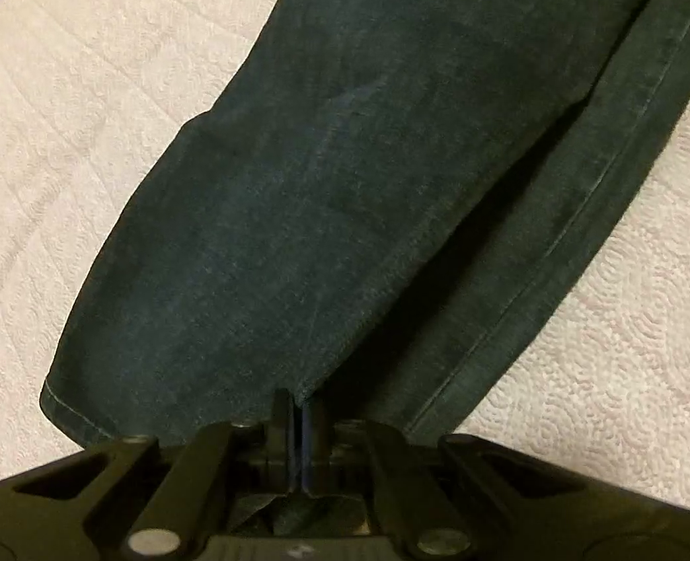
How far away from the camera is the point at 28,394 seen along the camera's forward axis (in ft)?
0.976

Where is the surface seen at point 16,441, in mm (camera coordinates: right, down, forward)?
(-247, 122, 298)

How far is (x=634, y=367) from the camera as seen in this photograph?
0.165 m

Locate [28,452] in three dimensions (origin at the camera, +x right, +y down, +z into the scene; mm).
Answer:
(-231, 127, 291)

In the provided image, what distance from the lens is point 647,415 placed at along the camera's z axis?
159 mm

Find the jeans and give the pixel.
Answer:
[379, 141]

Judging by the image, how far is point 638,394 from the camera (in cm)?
16.2

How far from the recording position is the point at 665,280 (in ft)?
0.546

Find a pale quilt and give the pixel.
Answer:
(49, 128)

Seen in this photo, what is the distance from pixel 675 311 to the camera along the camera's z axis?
162 millimetres

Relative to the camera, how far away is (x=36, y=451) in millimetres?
287

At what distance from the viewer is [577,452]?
167 millimetres
